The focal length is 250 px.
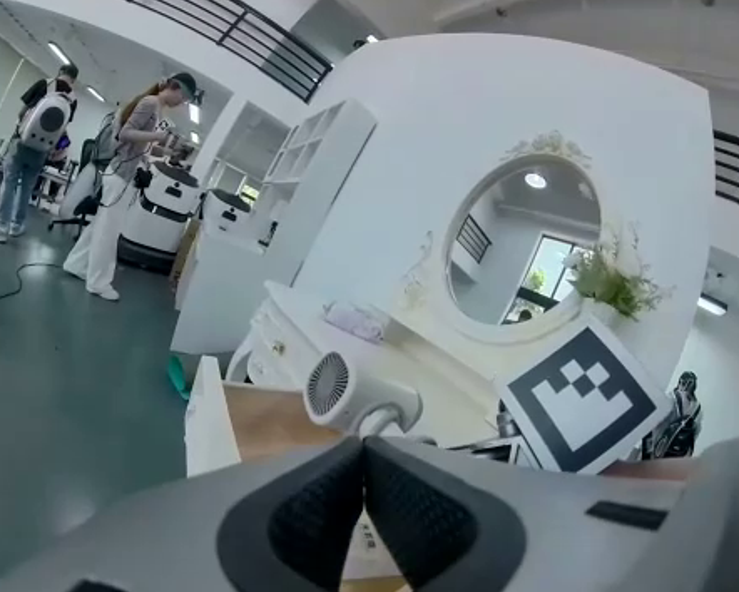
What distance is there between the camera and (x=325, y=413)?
0.657 feet

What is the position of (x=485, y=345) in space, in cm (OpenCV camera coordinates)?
(31.7, 13.2, 64.6)

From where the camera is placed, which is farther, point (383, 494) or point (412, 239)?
point (412, 239)

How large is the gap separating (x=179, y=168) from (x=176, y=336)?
1.891m

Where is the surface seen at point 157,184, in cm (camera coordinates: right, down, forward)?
(-198.2, -107.6, 184.2)

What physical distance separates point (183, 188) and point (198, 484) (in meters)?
2.904

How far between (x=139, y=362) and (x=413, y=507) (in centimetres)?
160.1

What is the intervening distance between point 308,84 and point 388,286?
3966 mm

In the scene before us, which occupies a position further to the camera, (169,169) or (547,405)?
(169,169)

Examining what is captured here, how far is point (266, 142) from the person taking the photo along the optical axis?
11.126 feet

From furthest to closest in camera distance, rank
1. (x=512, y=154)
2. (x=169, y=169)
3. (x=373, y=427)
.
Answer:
(x=169, y=169) > (x=512, y=154) > (x=373, y=427)

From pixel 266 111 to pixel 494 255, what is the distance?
12.128 feet

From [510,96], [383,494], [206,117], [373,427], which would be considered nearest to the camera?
[383,494]

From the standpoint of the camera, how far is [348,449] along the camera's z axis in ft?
0.305

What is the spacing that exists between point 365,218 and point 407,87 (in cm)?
104.5

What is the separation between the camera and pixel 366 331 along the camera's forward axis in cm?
66.3

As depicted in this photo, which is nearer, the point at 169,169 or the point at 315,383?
the point at 315,383

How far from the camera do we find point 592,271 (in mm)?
398

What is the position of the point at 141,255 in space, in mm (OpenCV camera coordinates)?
(-2288, -436, 1988)

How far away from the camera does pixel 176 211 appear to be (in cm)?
210.0

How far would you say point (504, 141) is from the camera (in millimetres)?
813

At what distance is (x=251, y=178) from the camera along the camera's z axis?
3619 millimetres

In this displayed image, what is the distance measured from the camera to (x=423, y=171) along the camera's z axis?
3.503 feet
